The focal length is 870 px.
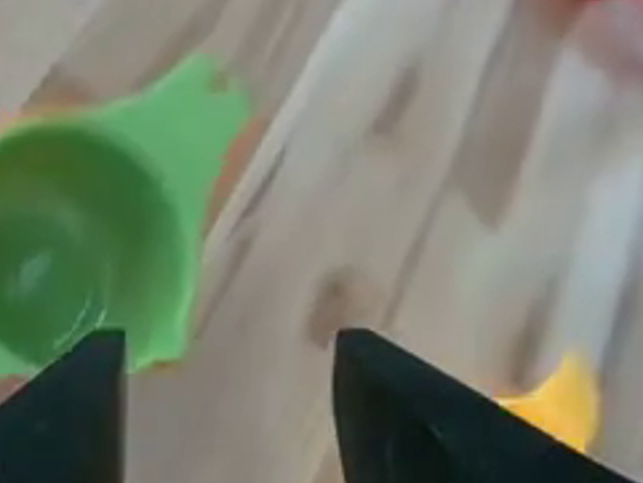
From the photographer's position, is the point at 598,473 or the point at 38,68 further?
the point at 38,68

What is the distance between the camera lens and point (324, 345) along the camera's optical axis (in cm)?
36.8

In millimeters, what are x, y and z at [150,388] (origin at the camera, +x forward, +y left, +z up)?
(312, 63, -54)

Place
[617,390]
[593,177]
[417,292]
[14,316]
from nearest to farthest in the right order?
[14,316] < [417,292] < [617,390] < [593,177]

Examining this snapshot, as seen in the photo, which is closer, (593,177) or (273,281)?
(273,281)

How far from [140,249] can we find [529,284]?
9.85 inches

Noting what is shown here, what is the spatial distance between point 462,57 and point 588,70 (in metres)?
0.107

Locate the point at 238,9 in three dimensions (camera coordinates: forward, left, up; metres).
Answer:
(0.382, 0.037, 0.103)

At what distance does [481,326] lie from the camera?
431mm

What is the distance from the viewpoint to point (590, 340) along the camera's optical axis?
48.1 cm

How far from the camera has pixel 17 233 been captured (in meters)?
0.262

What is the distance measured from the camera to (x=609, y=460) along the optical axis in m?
0.467

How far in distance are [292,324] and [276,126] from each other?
0.284ft

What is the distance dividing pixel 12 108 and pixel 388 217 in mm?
182

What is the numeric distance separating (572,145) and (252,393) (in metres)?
0.266

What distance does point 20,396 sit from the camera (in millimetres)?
81

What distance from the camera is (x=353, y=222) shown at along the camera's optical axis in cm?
39.5

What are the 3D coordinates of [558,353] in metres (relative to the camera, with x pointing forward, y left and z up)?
(0.462, -0.115, -0.056)

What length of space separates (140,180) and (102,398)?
18.7cm

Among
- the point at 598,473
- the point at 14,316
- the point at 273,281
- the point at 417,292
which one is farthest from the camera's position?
the point at 417,292

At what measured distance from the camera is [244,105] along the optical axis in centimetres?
37.0

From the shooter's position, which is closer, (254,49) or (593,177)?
(254,49)

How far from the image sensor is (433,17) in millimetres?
466
